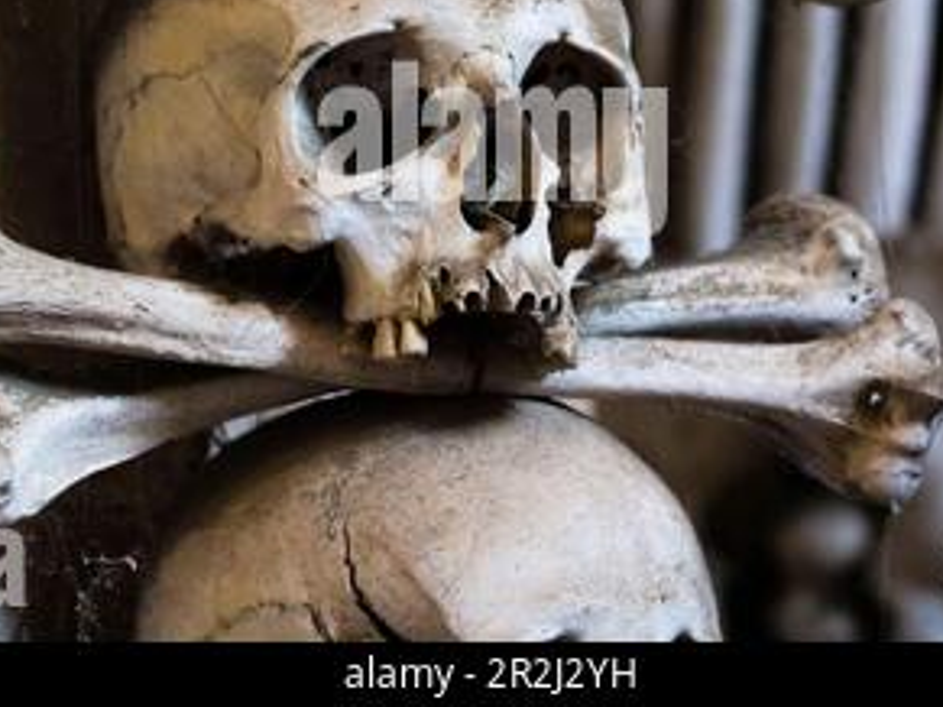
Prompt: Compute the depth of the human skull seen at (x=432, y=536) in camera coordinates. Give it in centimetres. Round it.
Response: 126 cm.

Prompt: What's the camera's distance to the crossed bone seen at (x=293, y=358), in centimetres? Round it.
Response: 129 cm.

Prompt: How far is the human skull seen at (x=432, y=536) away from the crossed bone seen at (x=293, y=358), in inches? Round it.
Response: 3 in.

